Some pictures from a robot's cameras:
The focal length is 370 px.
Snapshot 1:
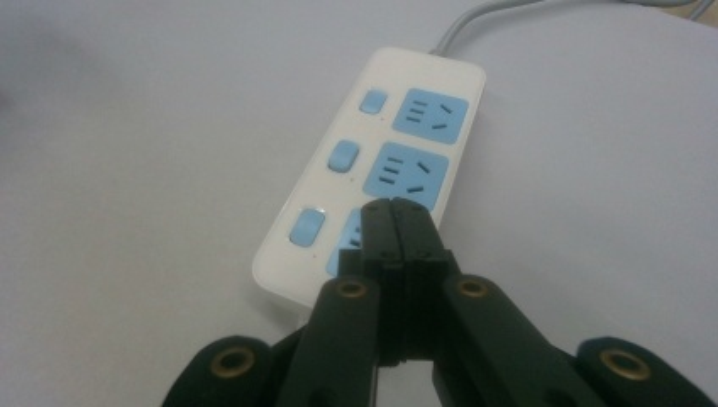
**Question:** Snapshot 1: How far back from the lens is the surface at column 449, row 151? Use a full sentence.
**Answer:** The surface at column 449, row 151 sits 184 mm from the camera.

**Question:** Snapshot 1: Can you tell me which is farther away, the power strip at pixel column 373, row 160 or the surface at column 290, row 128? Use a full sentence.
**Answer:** Between the surface at column 290, row 128 and the power strip at pixel column 373, row 160, the one that lies farther from the camera is the surface at column 290, row 128.

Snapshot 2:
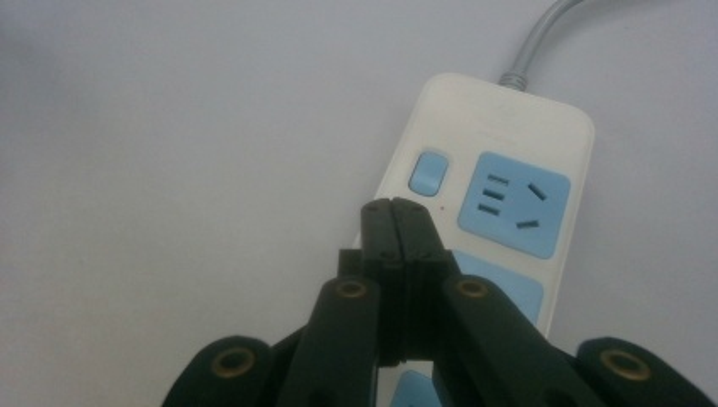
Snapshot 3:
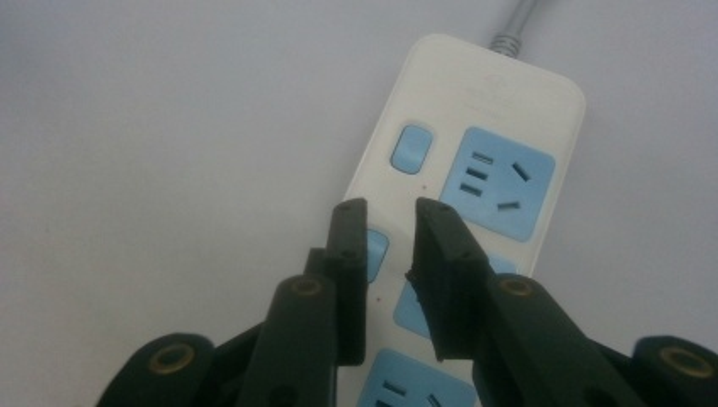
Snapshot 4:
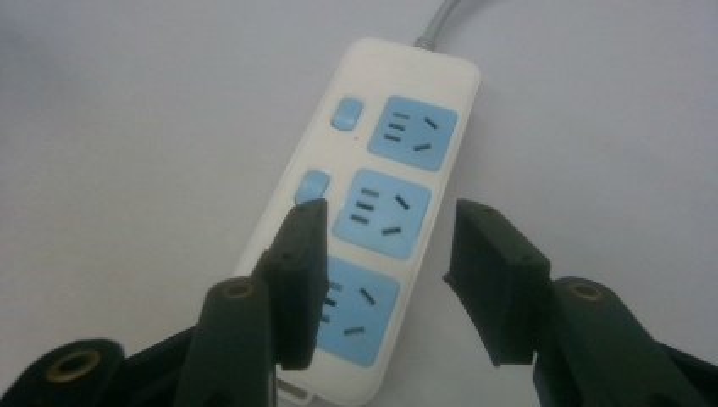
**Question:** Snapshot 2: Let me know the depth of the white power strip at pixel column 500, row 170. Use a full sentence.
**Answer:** The camera sees the white power strip at pixel column 500, row 170 at a depth of 140 mm.

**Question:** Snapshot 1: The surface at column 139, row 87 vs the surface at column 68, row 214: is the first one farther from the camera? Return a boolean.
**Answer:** True

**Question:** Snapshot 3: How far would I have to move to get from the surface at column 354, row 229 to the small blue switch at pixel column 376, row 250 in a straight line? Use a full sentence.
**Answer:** Taking depth into account, the surface at column 354, row 229 and the small blue switch at pixel column 376, row 250 are 44 mm apart.

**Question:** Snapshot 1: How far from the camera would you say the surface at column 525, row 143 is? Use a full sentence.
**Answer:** The camera sees the surface at column 525, row 143 at a depth of 222 mm.

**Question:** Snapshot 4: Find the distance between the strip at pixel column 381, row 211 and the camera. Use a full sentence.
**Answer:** The depth of the strip at pixel column 381, row 211 is 156 mm.

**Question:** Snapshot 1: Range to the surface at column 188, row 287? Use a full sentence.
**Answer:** Measured from the camera, the surface at column 188, row 287 is 184 mm away.

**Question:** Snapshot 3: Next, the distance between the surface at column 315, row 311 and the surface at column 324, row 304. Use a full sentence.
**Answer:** Taking depth into account, the surface at column 315, row 311 and the surface at column 324, row 304 are 2 mm apart.

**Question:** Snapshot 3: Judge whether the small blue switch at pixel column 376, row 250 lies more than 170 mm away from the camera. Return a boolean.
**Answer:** False

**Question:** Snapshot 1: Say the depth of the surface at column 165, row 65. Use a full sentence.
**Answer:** The surface at column 165, row 65 sits 275 mm from the camera.

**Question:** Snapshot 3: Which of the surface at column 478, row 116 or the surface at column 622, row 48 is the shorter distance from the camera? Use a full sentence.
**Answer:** Of the surface at column 478, row 116 and the surface at column 622, row 48, the one in front from the camera's view is the surface at column 478, row 116.

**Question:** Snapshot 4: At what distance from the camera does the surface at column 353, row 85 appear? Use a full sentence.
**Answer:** The image puts the surface at column 353, row 85 at a depth of 184 mm.

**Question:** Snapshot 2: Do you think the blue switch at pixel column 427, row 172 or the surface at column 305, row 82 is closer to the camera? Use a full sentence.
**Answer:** Of the blue switch at pixel column 427, row 172 and the surface at column 305, row 82, nearest the camera position is the blue switch at pixel column 427, row 172.

